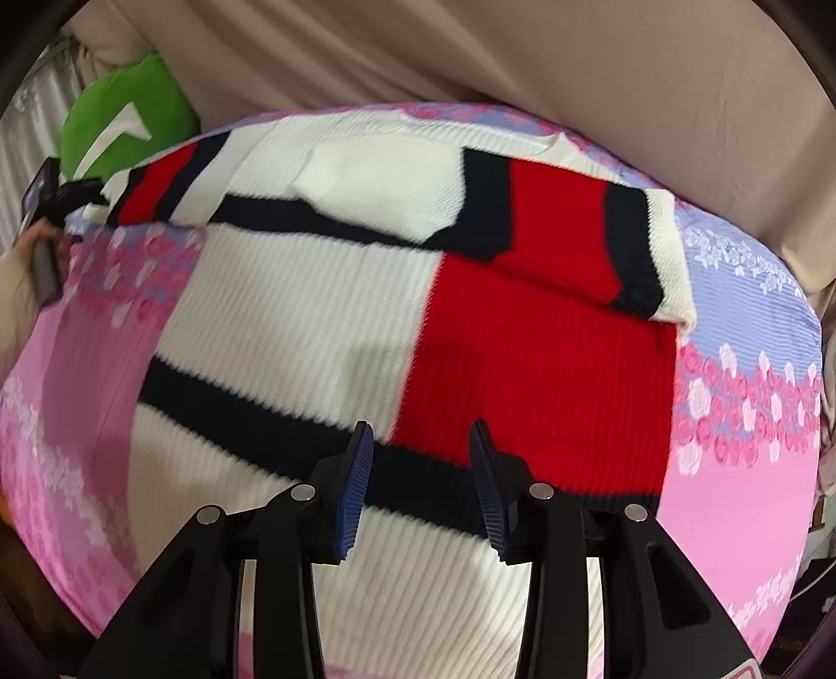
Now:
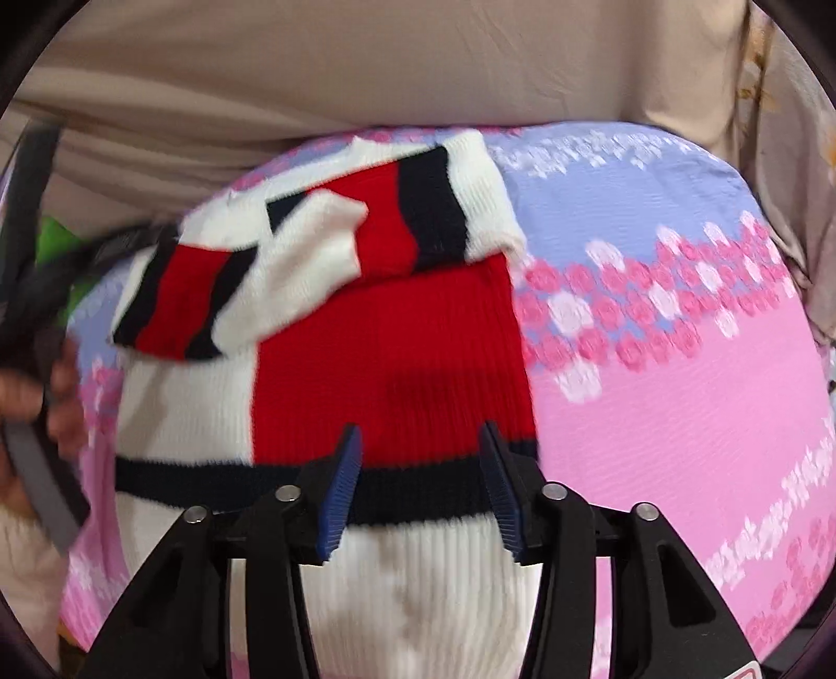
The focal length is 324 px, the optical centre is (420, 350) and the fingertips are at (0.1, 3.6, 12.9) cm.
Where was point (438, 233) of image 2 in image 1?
[637, 282]
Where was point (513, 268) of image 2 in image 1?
[674, 341]
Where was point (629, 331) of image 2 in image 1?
[725, 431]
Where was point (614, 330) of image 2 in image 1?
[718, 426]
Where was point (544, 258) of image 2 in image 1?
[695, 343]
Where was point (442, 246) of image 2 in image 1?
[640, 298]
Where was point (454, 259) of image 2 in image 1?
[641, 312]
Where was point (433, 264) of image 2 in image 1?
[622, 306]
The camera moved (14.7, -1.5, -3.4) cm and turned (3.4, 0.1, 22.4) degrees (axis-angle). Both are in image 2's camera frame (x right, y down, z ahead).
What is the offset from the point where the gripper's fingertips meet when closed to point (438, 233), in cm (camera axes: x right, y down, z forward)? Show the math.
In image 1: (637, 282)
Lens distortion: too large to triangulate
Depth by eye ≈ 29.9 cm
Right of the camera ≈ 1.7 cm
Down from the camera ≈ -11.4 cm
From the fingertips = (right, down, depth) - fingertips = (1.7, -11.4, 29.9) - (0.1, 3.6, 12.9) = (1.6, -15.0, 17.0) cm
Between the fingers? no
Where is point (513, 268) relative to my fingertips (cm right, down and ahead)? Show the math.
In image 1: (674, 341)
Lens distortion: too large to triangulate
Depth by eye ≈ 29.1 cm
Right of the camera ≈ 8.9 cm
Down from the camera ≈ -7.8 cm
From the fingertips = (right, down, depth) - fingertips = (8.9, -7.8, 29.1) - (0.1, 3.6, 12.9) = (8.8, -11.4, 16.2) cm
Between the fingers? no
